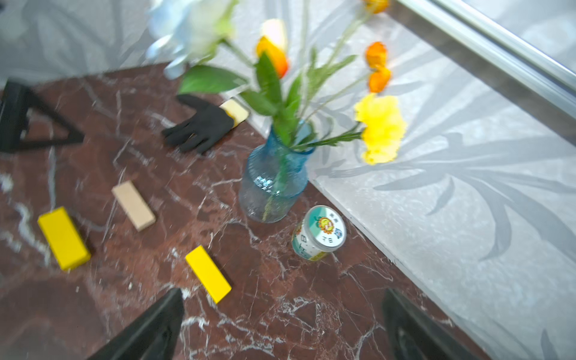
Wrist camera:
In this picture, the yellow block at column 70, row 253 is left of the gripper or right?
left
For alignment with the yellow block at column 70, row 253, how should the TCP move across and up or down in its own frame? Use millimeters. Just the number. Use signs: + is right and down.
[-315, 135]
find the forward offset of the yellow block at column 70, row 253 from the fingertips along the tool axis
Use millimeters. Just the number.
157
